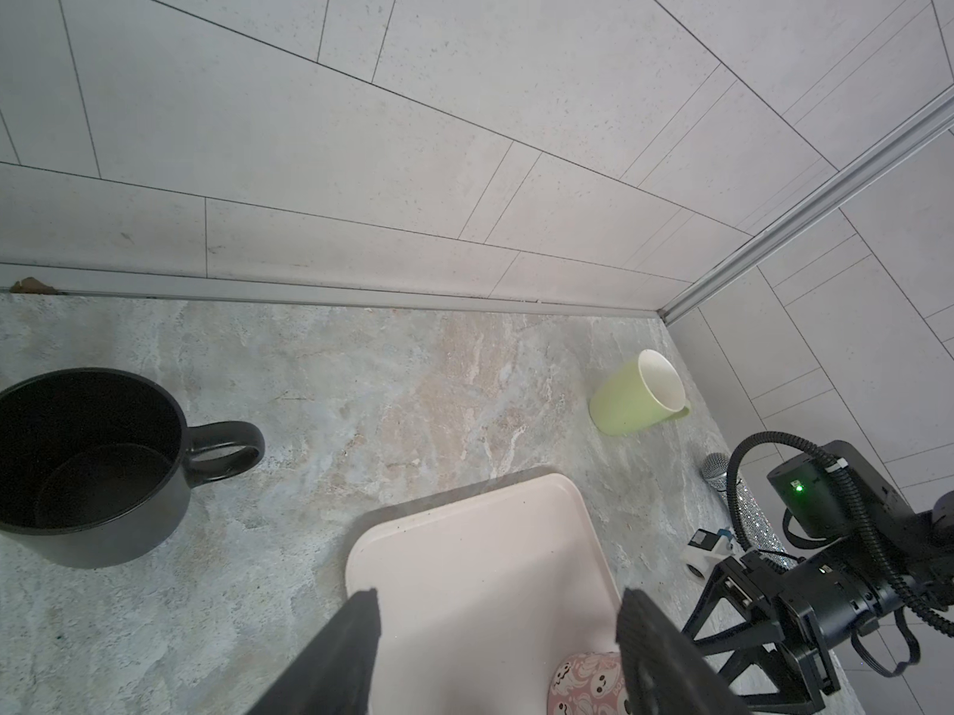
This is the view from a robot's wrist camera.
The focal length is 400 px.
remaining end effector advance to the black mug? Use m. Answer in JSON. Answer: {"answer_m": 0.140}
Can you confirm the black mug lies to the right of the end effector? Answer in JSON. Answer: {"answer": false}
